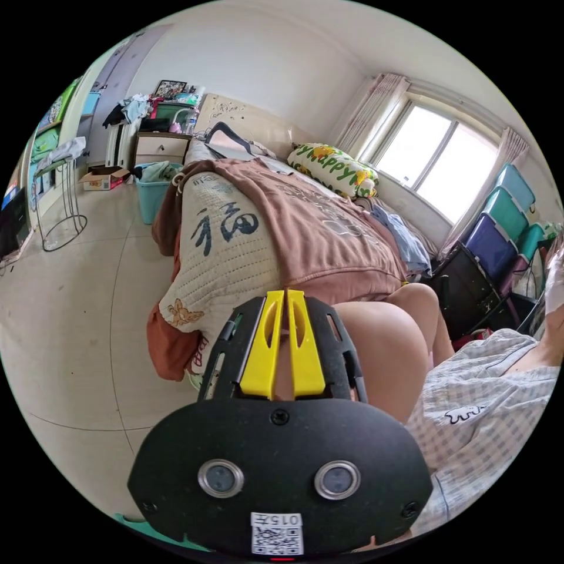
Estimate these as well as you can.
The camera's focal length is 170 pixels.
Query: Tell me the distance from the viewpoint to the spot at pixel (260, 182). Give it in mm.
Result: The depth is 372mm.
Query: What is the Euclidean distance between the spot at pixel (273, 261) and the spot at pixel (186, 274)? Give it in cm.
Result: Somewhere around 11.5cm.
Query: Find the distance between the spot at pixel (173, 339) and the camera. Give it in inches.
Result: Roughly 9.1in.
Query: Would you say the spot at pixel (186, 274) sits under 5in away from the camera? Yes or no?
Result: No
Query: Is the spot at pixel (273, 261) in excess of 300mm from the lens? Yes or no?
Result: No
